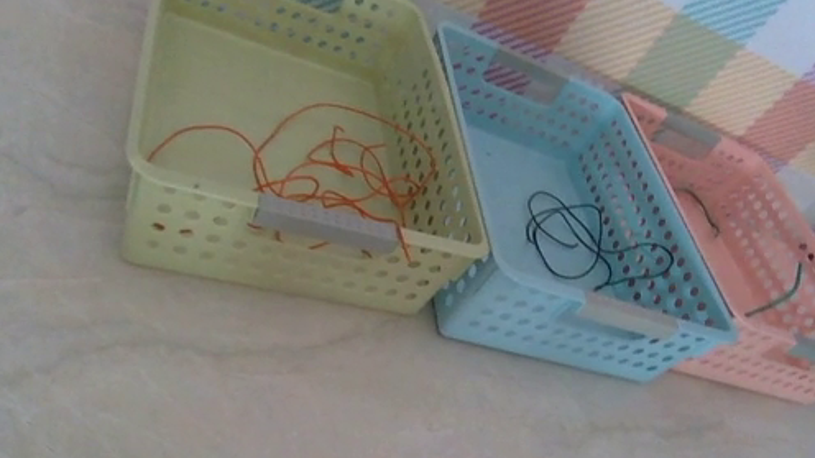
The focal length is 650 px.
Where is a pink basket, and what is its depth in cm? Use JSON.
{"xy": [809, 345], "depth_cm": 49.0}
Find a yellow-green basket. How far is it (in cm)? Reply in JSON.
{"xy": [262, 33], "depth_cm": 54.5}
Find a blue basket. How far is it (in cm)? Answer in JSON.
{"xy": [543, 132], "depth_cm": 63.9}
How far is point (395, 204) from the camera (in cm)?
49.6
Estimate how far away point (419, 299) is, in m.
0.419
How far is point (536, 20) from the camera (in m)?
0.614
